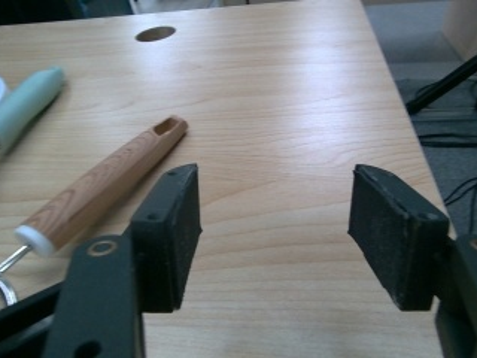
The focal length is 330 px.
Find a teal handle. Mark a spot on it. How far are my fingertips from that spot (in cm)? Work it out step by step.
Where the fingertips would meet: pixel (282, 197), depth ≈ 11.2 cm
Teal handle: pixel (30, 97), depth ≈ 26.3 cm
Ahead = object depth − fingertip depth = 26.3 − 11.2 = 15.1 cm
Right of the fingertips ≈ -19.4 cm
Down from the fingertips ≈ -7.3 cm
Distance = √(ahead² + right² + down²) = √(15.1² + (-19.4)² + (-7.3)²) = 25.6 cm
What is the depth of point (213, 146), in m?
0.221
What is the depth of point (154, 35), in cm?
39.8
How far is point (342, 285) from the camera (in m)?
0.140
